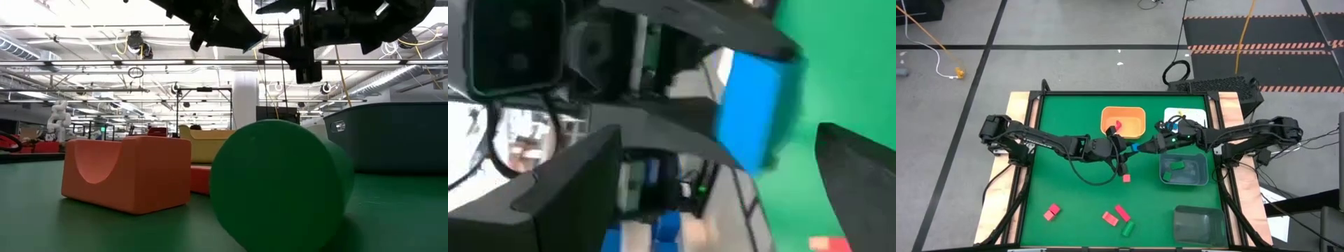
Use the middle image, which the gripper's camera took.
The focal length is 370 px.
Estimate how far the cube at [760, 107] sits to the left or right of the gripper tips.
right by 0.4 inches
